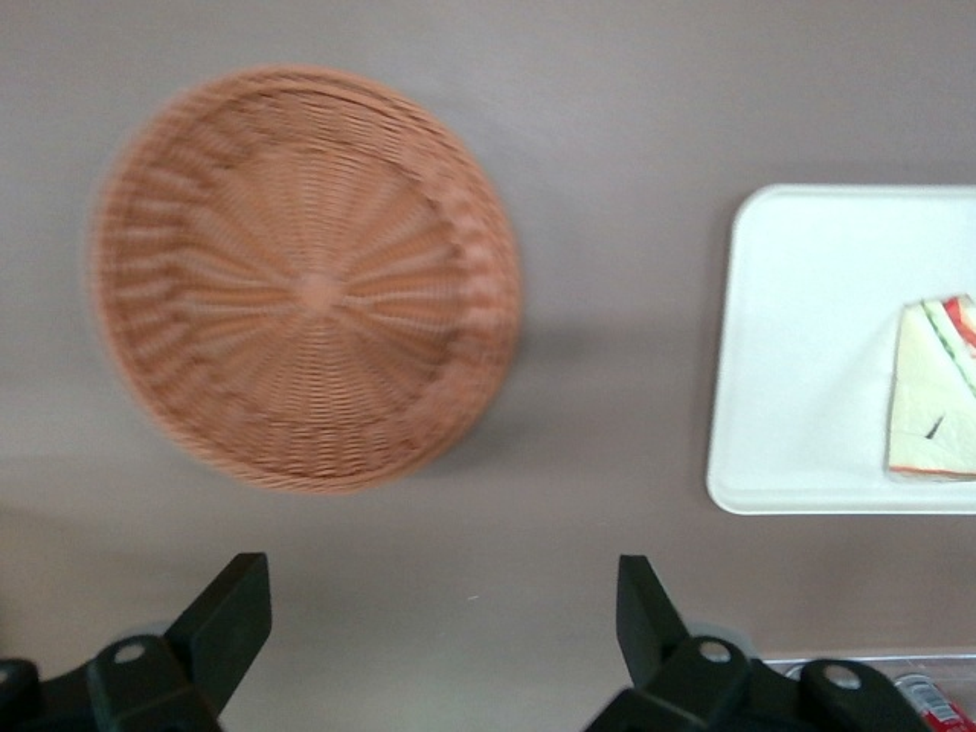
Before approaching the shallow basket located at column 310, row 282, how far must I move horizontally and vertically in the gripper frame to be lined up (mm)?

Left: 124 millimeters and up: 73 millimeters.

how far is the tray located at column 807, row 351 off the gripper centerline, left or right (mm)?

Right: 268 millimeters.

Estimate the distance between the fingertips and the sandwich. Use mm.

Roughly 449 millimeters.

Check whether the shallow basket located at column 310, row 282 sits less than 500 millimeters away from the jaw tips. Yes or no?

Yes.

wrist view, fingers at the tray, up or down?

Up.

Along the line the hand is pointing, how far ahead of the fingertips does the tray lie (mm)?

Roughly 317 millimeters.

